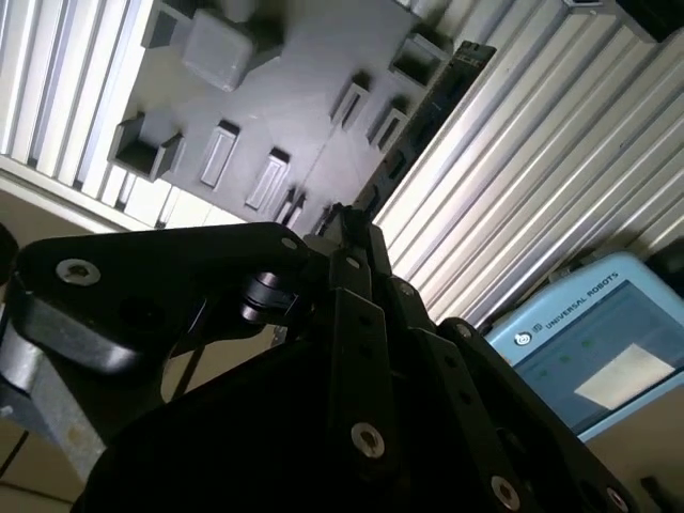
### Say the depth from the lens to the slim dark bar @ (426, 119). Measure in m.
0.152 m

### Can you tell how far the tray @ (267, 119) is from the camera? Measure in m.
0.345 m

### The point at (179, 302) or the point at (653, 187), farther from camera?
The point at (653, 187)

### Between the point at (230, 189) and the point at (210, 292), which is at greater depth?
The point at (230, 189)

